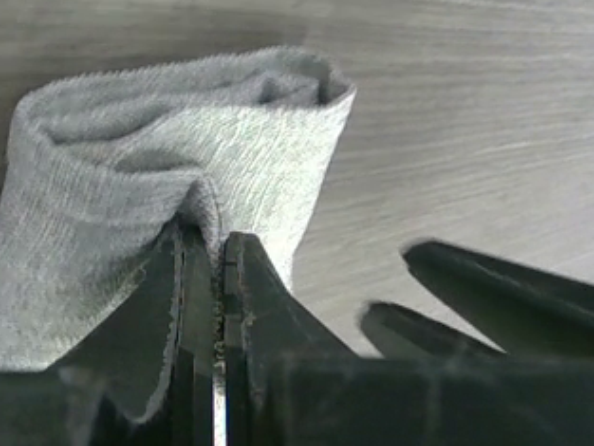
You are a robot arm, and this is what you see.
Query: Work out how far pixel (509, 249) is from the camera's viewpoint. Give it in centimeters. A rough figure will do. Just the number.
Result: 34
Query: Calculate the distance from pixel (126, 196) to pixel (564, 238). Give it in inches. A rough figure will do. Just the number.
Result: 12
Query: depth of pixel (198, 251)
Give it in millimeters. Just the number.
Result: 126
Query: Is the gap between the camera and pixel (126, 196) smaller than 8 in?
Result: yep
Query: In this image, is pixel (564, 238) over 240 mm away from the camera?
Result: yep
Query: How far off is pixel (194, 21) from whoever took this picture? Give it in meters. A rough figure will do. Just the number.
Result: 0.14
